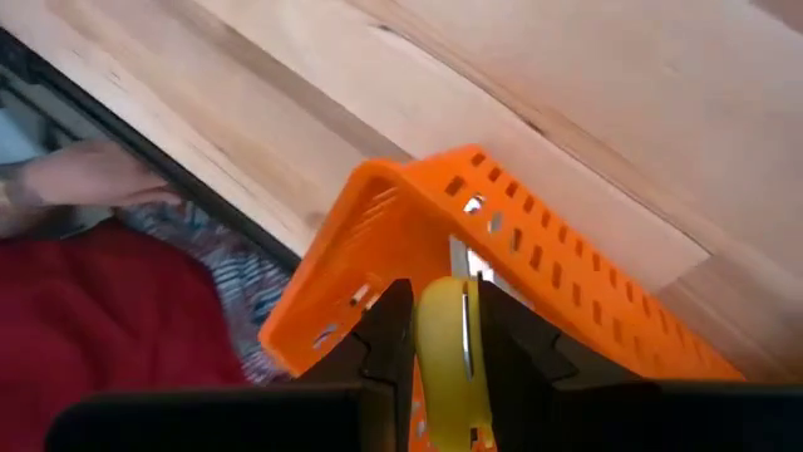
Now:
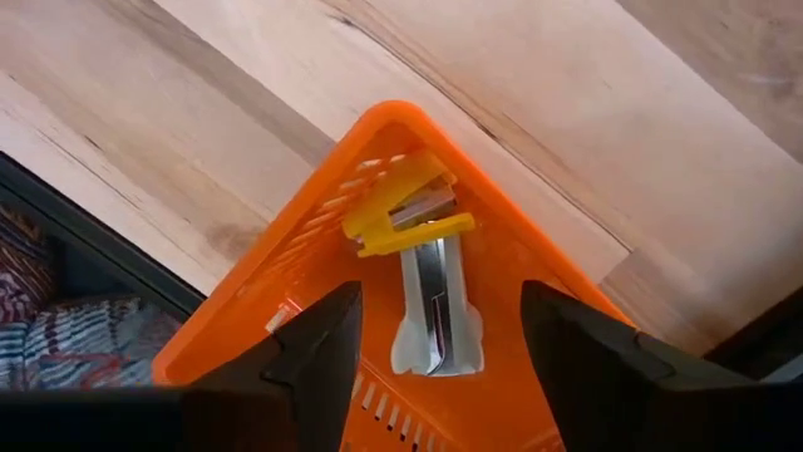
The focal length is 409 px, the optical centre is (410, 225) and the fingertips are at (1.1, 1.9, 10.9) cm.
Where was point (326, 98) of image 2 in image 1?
[378, 103]
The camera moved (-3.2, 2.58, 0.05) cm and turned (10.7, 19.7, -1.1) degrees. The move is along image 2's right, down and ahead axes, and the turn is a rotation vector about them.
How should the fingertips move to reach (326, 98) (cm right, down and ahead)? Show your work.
Match in image 1: (378, 103)
Lens distortion: small
With the camera's turn undone = (378, 103) rotated by (-10.7, -19.7, 1.1) degrees = (232, 174)
Disparity in x = 232 - 326 = -94 px
Pixels from centre = 232 - 410 = -178 px
Depth = (focal length * move right - pixels from centre * move ahead) / disparity = (409 * (-3.2) - (-178) * 0.05) / (-94) = (-1308.8 - (-8.9)) / (-94) = -1299.9 / (-94) = 13.8 cm
Right of the camera = (x - centre x) * depth / focal length = (326 - 410) * 13.8 / 409 = -2.8 cm
Down from the camera = (y - centre y) * depth / focal length = (98 - 225) * 13.8 / 409 = -4.3 cm
Offset = (right, down, depth) - fingertips = (-2.8, -4.3, 13.8) - (1.1, 1.9, 10.9) = (-3.9, -6.2, 2.9) cm
Is that point where the fingertips would close? no
